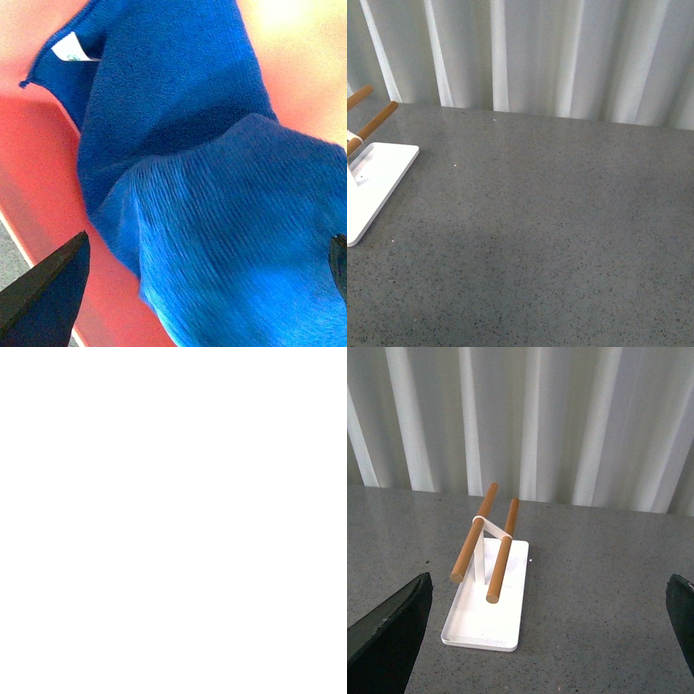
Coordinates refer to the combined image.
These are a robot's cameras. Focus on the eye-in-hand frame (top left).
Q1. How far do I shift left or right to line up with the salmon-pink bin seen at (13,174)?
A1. left by 103 mm

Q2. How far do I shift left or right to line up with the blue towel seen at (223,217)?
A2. right by 9 mm

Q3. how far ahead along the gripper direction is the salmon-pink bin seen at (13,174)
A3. roughly 66 mm

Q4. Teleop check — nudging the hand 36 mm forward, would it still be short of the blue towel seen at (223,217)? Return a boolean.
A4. false

